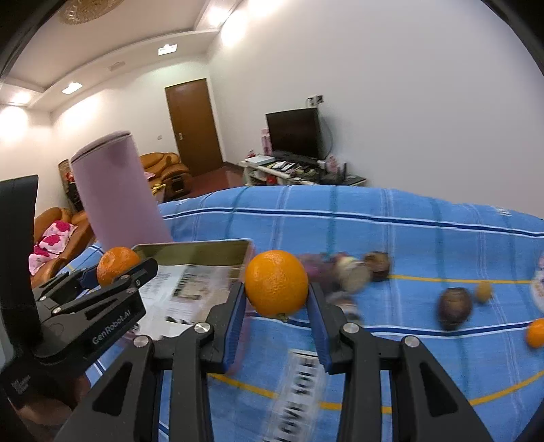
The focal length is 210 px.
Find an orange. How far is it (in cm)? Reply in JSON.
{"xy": [276, 278], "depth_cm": 10.8}
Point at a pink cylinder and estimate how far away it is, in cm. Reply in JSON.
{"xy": [119, 204], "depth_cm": 25.2}
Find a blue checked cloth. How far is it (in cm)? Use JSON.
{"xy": [441, 244], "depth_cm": 21.8}
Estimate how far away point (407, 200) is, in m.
0.256
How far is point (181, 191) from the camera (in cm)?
306.0
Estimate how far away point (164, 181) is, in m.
2.838
